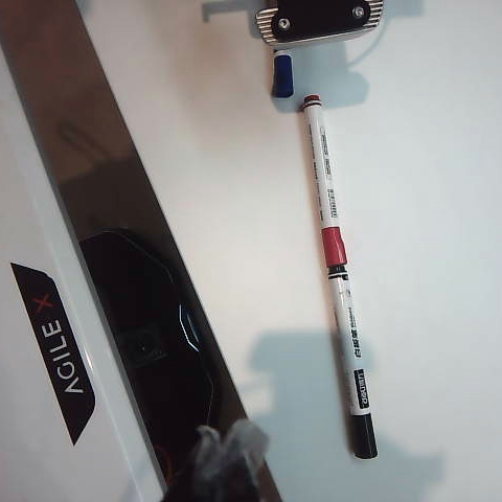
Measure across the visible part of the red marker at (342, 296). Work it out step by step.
Real size ≈ 29.0 cm
Opposite edges: (312, 95), (367, 457)
Size in the image = √((367 − 312)² + (457 − 95)²) = 366 px
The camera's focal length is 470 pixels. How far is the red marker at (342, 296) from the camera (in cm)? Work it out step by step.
Distance from the camera = focal length × real size ÷ size in the image = 470 × 29.0 ÷ 366 = 37.2 cm
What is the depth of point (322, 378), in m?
0.38
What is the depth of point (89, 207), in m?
1.15
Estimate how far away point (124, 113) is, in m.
0.41
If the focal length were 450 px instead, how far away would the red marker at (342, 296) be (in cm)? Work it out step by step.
Distance from the camera = focal length × real size ÷ size in the image = 450 × 29.0 ÷ 366 = 35.7 cm
